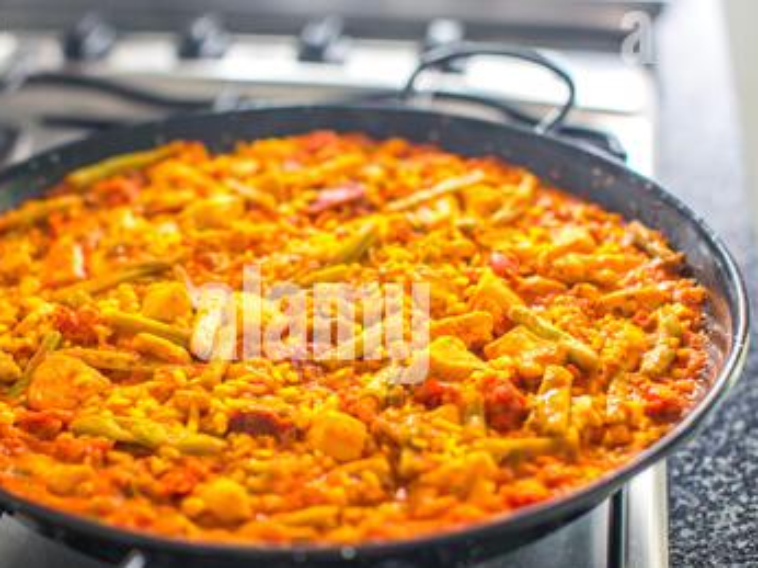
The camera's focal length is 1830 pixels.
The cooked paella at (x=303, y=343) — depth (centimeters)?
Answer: 83.3
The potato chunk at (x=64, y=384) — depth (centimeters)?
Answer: 81.4
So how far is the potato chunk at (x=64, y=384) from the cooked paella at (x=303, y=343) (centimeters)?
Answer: 11.0
